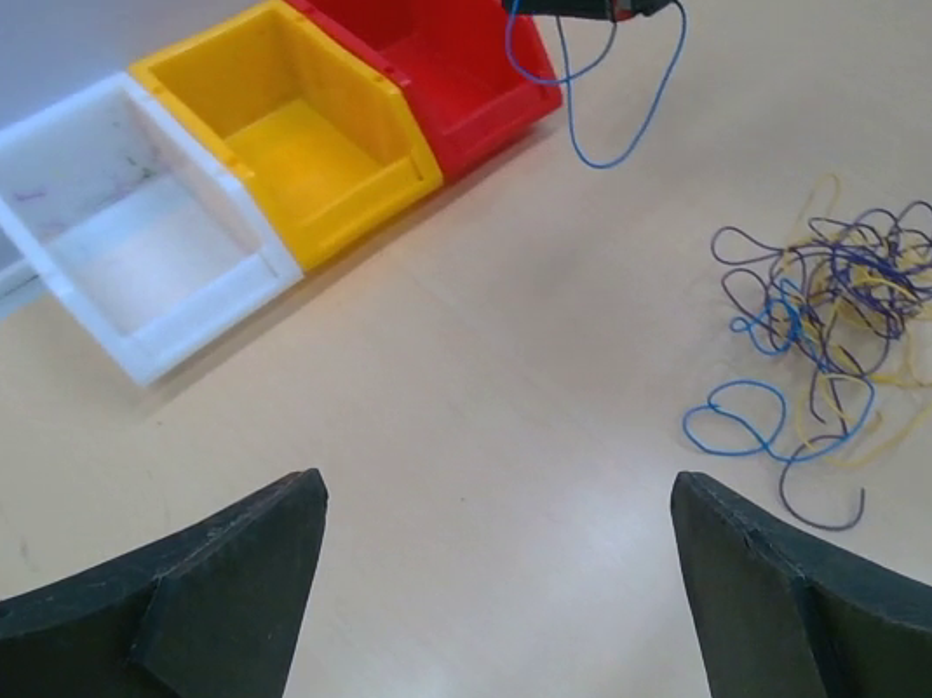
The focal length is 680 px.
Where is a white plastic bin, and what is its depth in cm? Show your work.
Pixel: (154, 244)
Edge pixels: (45, 111), (221, 332)
Size in the image = √((221 − 45)² + (332 − 111)²) = 283 px
Physical size ≈ 18.4 cm
Distance from the camera = focal length × physical size / size in the image = 680 × 18.4 / 283 = 44.2 cm
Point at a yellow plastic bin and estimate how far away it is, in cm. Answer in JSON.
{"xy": [316, 131], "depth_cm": 52.6}
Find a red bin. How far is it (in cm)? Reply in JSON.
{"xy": [432, 35], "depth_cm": 56.3}
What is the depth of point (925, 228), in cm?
50.5
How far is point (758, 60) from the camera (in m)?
0.585
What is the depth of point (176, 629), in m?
0.089
